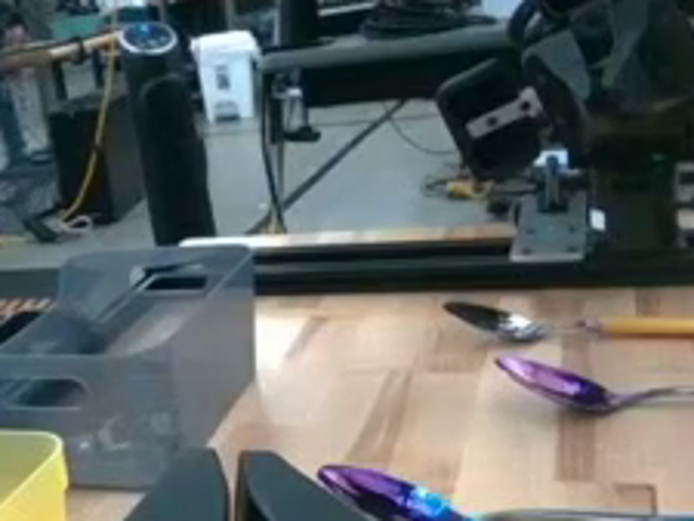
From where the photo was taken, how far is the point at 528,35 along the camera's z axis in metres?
0.601

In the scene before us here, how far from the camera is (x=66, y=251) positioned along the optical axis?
412.3 centimetres

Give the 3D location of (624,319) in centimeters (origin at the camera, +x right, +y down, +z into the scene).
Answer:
(16.9, 3.8, 67.6)

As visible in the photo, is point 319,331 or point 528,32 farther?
point 319,331

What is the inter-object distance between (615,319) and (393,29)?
60.0 centimetres

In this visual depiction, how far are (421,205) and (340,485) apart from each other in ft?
12.323

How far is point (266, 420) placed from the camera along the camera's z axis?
587 mm

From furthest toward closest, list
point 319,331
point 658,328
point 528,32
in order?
point 319,331
point 658,328
point 528,32

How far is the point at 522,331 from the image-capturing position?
674 millimetres

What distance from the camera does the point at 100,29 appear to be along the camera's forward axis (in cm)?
490.6

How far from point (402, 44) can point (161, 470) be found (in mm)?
729

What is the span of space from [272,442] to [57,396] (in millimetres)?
124

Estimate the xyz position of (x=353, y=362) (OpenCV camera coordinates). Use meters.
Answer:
(0.002, 0.066, 0.659)

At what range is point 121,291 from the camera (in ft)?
2.328

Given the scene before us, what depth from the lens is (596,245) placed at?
2.491ft

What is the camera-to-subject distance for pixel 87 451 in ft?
1.667

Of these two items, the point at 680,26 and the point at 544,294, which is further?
the point at 544,294

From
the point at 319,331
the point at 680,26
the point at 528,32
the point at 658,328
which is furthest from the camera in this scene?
the point at 319,331

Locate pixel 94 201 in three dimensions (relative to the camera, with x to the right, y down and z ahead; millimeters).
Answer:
(-1162, -272, 4496)

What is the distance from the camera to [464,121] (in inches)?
23.95

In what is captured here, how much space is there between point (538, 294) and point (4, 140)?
4535mm

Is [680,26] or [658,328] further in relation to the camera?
[658,328]

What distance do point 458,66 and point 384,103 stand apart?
93 millimetres
